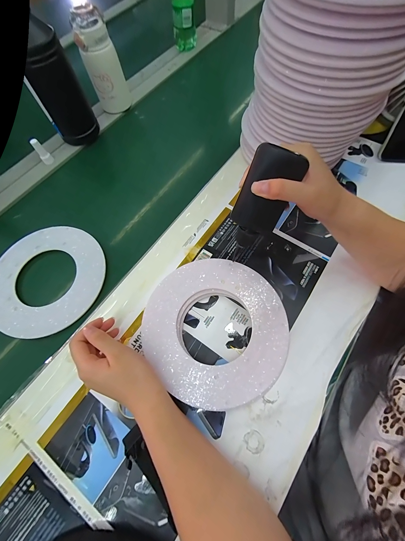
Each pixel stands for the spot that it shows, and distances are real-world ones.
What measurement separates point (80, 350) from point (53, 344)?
0.11 metres

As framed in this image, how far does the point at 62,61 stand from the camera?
0.42 metres

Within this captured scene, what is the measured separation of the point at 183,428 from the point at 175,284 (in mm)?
177

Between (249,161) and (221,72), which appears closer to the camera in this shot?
(249,161)

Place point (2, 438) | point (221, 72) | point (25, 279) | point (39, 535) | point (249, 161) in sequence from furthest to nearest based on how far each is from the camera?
point (221, 72) → point (249, 161) → point (25, 279) → point (2, 438) → point (39, 535)

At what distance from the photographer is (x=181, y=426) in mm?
255

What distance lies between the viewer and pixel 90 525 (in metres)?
0.25

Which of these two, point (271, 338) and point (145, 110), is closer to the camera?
point (271, 338)

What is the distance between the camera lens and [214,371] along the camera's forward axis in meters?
0.29

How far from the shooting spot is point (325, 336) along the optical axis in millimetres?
339

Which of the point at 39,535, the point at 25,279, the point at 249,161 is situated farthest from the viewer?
the point at 249,161

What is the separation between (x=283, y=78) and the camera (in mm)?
295

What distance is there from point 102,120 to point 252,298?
564mm

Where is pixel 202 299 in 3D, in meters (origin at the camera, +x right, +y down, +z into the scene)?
(0.001, 0.046, 0.354)

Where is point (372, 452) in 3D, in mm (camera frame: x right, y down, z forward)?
(166, 178, 223)

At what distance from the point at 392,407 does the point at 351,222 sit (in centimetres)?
20.0

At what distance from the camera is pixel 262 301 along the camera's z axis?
12.57 inches

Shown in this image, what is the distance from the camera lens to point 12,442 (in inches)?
11.26

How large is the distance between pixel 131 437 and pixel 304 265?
34.0 cm

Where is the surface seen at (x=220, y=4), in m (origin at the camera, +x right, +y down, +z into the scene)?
(0.054, -0.810, 0.695)

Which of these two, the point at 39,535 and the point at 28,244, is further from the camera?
the point at 28,244

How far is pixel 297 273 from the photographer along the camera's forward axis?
36.4 centimetres

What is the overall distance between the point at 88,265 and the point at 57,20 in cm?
131.7
